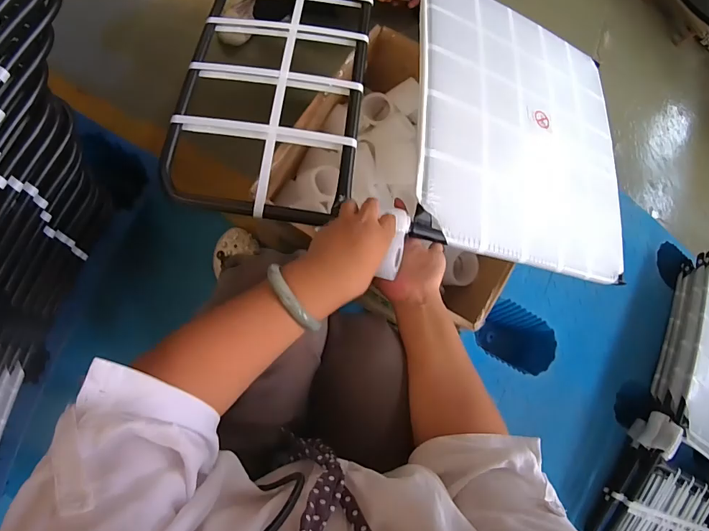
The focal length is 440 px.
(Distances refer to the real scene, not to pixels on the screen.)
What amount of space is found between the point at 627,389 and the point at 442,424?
0.78 m

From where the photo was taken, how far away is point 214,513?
10.82 inches

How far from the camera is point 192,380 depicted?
330 mm

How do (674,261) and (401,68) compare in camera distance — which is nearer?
(401,68)

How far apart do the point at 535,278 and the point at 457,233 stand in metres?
0.43

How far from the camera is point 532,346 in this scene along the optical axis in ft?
3.06

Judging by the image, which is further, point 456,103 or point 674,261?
point 674,261

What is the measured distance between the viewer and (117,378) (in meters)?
0.26

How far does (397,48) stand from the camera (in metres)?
0.73

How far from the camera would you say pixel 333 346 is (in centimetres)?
48.2

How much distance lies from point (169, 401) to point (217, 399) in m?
0.06

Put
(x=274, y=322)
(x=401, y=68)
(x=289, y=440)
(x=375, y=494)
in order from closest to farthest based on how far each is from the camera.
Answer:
(x=375, y=494), (x=274, y=322), (x=289, y=440), (x=401, y=68)

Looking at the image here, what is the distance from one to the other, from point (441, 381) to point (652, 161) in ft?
4.47

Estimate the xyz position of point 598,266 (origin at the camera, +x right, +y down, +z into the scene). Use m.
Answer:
(0.433, 0.002, 0.698)

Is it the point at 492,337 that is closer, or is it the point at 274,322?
the point at 274,322

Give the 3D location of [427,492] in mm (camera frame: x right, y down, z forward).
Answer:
(55, 167, 293)

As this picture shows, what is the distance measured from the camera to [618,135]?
4.088 ft

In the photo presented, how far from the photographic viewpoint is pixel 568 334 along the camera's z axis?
92.6 cm

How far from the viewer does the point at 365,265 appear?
1.448ft

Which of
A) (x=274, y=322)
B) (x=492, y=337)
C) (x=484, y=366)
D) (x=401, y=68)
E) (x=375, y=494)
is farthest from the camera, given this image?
(x=492, y=337)

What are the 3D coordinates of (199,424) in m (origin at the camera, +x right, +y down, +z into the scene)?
(-0.119, 0.124, 0.313)

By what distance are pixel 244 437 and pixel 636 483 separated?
0.99 meters

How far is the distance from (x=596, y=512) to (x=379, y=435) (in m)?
0.84
